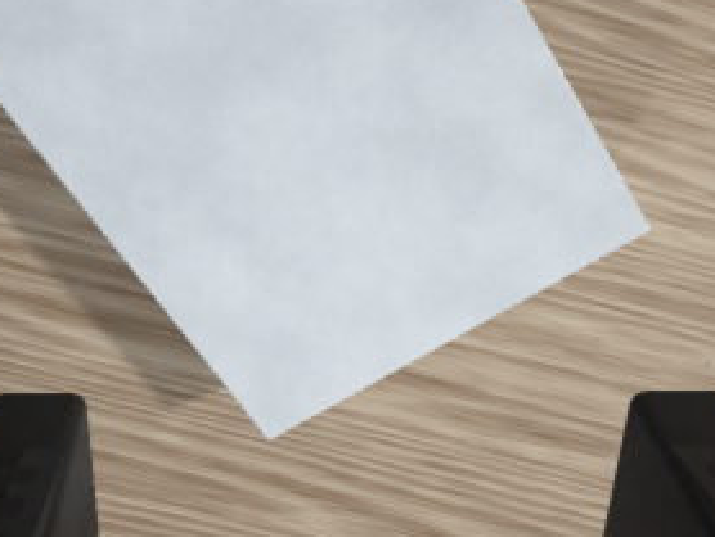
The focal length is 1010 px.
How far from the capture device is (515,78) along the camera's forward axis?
31.8 centimetres

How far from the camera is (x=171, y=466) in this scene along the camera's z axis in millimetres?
429

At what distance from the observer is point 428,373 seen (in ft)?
1.38

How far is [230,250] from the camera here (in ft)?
1.10

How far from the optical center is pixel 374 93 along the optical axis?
12.42 inches
